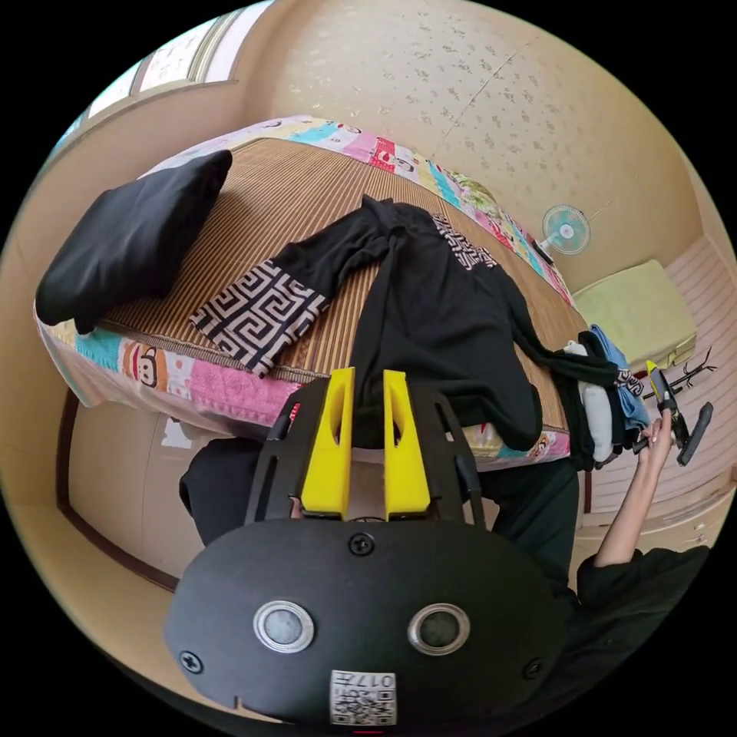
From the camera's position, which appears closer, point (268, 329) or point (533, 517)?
point (268, 329)

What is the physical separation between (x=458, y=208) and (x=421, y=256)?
1.931ft

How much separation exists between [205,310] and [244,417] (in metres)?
0.12

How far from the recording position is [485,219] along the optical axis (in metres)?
0.80

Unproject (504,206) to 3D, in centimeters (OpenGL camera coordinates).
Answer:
(92.8, 118.5, -106.8)

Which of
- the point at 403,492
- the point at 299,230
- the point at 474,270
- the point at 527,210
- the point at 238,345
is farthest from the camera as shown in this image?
the point at 527,210

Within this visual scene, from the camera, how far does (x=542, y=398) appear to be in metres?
0.40

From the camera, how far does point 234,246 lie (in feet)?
0.77

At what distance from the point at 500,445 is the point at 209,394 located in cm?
41.6

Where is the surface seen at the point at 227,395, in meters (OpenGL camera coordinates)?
(-0.145, -0.020, -0.187)

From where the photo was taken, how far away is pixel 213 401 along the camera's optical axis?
183mm

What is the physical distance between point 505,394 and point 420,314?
191 millimetres

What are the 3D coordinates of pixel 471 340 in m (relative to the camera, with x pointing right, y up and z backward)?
(0.163, 0.057, -0.331)

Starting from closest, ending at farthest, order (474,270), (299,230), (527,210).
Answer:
(299,230)
(474,270)
(527,210)

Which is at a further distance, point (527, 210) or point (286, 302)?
point (527, 210)

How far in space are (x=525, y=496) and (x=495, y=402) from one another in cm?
37.0

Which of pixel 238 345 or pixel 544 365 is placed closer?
pixel 238 345

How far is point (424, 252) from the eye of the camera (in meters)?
0.37

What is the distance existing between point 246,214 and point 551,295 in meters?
1.20

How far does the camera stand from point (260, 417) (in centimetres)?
20.1

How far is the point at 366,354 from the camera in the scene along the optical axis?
0.805ft

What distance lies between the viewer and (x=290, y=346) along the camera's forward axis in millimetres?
219

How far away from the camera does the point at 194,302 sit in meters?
0.19
